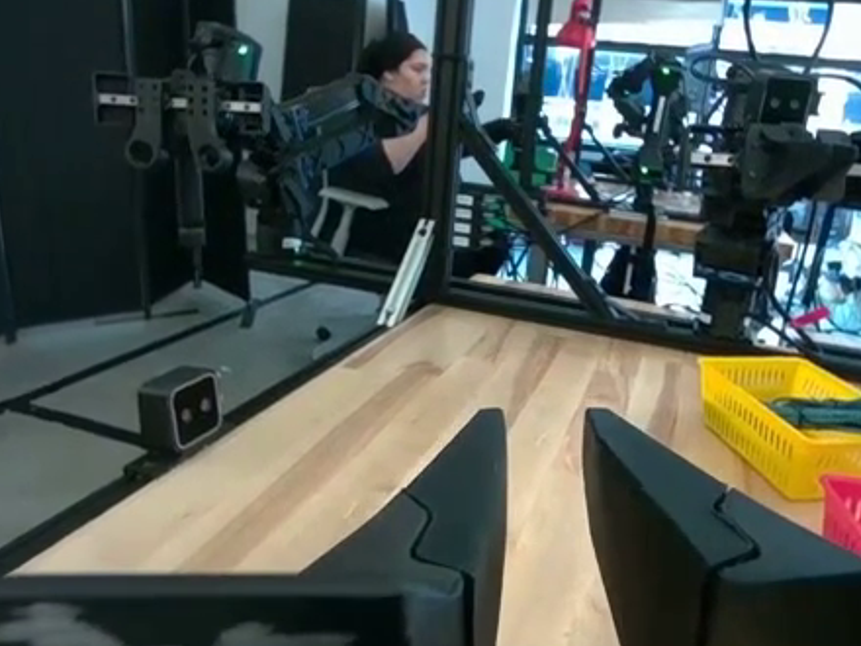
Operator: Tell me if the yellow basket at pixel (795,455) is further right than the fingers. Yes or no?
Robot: yes
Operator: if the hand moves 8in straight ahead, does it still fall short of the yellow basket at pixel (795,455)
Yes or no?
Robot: yes
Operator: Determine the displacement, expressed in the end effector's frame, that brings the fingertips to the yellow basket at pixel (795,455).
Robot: 7.7in to the right, 6.9in down, 11.3in forward
